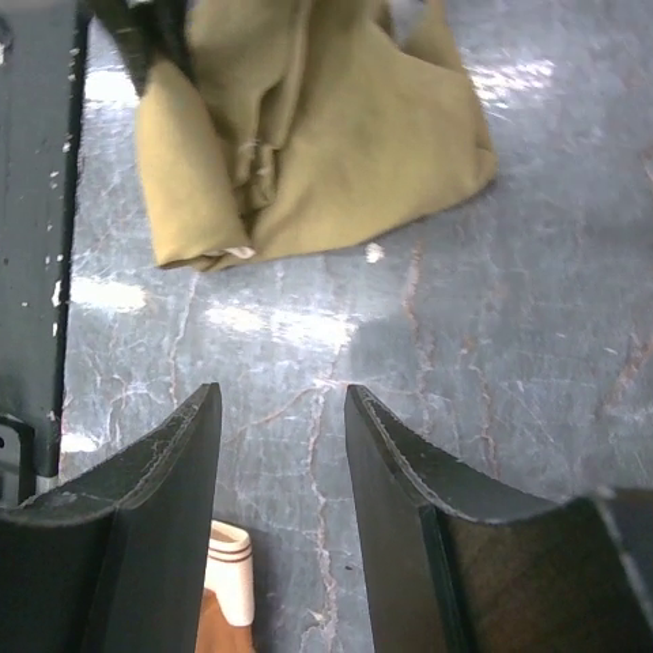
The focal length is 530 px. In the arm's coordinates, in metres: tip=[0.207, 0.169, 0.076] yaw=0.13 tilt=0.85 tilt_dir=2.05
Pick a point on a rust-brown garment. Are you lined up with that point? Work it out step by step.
Rust-brown garment: at (212, 633)
Spot straight below the gripper: (347, 365)
Offset right in the picture ≈ -0.057 m
Offset up in the picture ≈ -0.119 m
Picture right, in the arm's axes = (cos(yaw), sin(yaw)) = (cos(0.13), sin(0.13)) = (0.992, 0.130)
Picture up, in the arm's axes = (-sin(yaw), cos(yaw)) = (-0.130, 0.992)
Move = offset right × picture right + offset up × picture up = -0.057 × (0.992, 0.130) + (-0.119) × (-0.130, 0.992) = (-0.041, -0.125) m
Goal = tip + move = (0.207, 0.169) + (-0.041, -0.125) = (0.166, 0.044) m
Length of the move = √((-0.041)² + (-0.125)²) = 0.132 m
Lined up (within 0.02 m)? 0.132 ≥ 0.02, so no
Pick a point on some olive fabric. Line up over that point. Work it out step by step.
Olive fabric: at (324, 135)
Spot straight below the gripper: (347, 365)
Offset right in the picture ≈ -0.007 m
Offset up in the picture ≈ 0.089 m
Picture right, in the arm's axes = (cos(yaw), sin(yaw)) = (cos(0.13), sin(0.13)) = (0.992, 0.130)
Picture up, in the arm's axes = (-sin(yaw), cos(yaw)) = (-0.130, 0.992)
Move = offset right × picture right + offset up × picture up = -0.007 × (0.992, 0.130) + 0.089 × (-0.130, 0.992) = (-0.019, 0.087) m
Goal = tip + move = (0.207, 0.169) + (-0.019, 0.087) = (0.188, 0.256) m
Length of the move = √((-0.019)² + 0.087²) = 0.089 m
Already lined up (within 0.02 m)? 0.089 ≥ 0.02, so no
